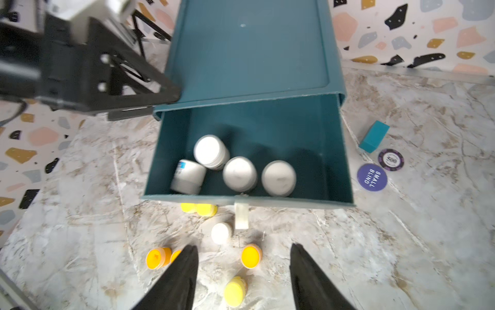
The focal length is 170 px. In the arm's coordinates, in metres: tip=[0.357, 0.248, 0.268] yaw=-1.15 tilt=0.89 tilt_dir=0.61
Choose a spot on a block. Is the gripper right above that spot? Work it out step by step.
Block: pixel (373, 136)
Going straight down, the gripper lands at: (275, 240)
Offset right in the picture ~ 0.193 m
Offset up in the picture ~ 0.166 m
Picture right, in the arm's axes = (cos(yaw), sin(yaw)) = (cos(-1.15), sin(-1.15)) = (0.408, -0.913)
Picture up, in the arm's axes = (-sin(yaw), cos(yaw)) = (0.913, 0.408)
Move = offset right * picture right + offset up * picture up = 0.193 * (0.408, -0.913) + 0.166 * (0.913, 0.408) = (0.230, -0.108) m
Target = tip + move = (0.357, 0.248) + (0.230, -0.108) = (0.587, 0.140) m
Length of the move = sqrt(0.230**2 + (-0.108)**2) = 0.254 m
Lined up (within 0.02 m)? 0.254 >= 0.02, so no
